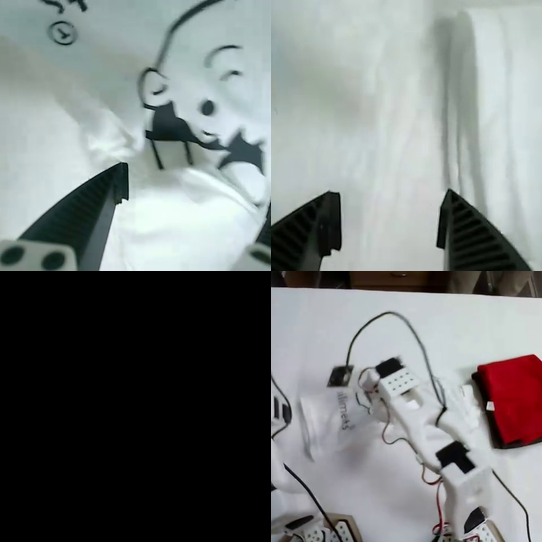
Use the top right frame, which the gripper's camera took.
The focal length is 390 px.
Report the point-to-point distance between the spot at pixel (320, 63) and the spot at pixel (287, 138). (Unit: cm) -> 3.4
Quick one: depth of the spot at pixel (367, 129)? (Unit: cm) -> 16.3
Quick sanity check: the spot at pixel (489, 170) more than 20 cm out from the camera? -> No.
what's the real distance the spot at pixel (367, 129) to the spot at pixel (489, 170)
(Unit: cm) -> 5.4
